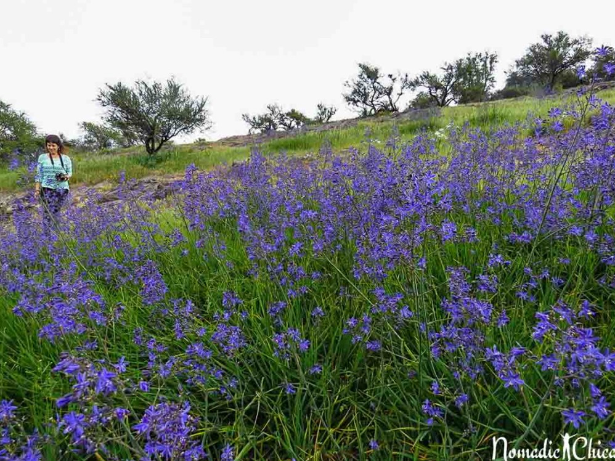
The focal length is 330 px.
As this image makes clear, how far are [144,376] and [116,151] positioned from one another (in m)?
24.2

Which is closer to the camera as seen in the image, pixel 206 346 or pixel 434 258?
pixel 206 346

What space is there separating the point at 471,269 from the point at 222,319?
1.90 m

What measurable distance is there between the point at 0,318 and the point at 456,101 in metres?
43.9

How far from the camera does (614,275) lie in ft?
6.80

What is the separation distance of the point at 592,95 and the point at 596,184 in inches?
25.2

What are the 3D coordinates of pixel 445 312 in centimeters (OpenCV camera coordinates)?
(89, 53, 216)

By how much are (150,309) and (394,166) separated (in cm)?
227

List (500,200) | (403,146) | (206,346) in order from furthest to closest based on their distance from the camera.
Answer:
(403,146) → (500,200) → (206,346)

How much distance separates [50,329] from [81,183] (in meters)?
14.1

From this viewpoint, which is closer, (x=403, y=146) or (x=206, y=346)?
(x=206, y=346)

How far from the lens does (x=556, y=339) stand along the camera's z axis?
1130mm

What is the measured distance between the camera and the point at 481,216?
297cm

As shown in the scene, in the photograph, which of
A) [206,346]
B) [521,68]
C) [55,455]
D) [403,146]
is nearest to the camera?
[55,455]

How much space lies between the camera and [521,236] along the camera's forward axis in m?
2.50

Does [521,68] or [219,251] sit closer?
[219,251]

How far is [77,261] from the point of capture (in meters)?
2.99

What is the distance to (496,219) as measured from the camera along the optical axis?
9.46ft

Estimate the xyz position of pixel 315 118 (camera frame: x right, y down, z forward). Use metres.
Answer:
(1.00, -14.65, 43.69)

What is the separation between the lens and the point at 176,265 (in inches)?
126

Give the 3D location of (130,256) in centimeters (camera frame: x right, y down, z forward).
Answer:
(-184, 26, 344)

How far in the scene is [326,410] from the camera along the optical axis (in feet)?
6.22

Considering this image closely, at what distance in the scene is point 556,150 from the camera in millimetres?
3518
